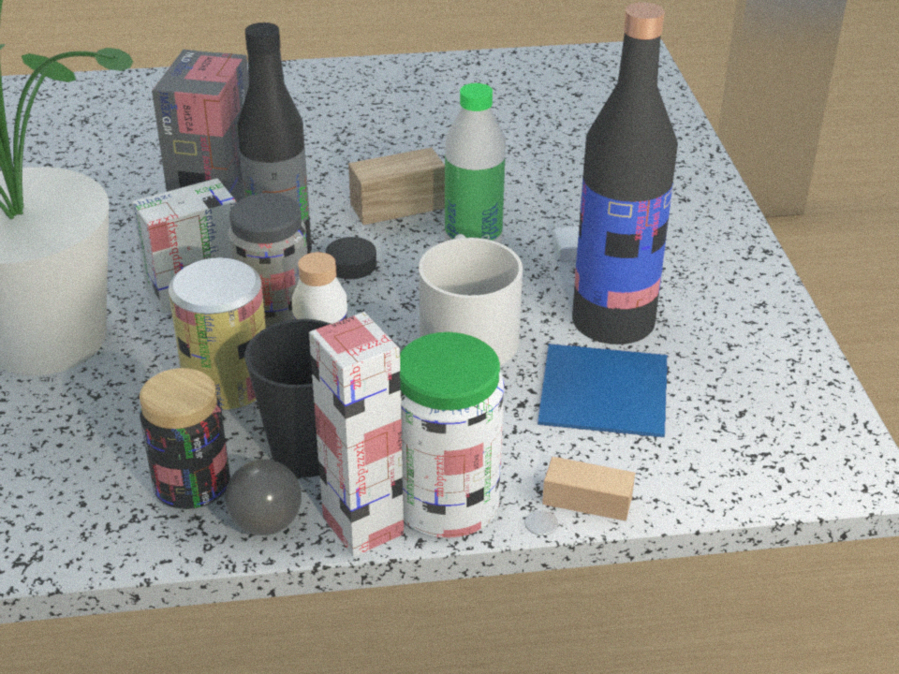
Not the length, the width: how wide is the box located at (588, 488)?

~37 mm.

how big is the box located at (588, 488) lengthwise

~67 mm.

Estimate depth: the bottle located at (626, 194).

~1104 mm.

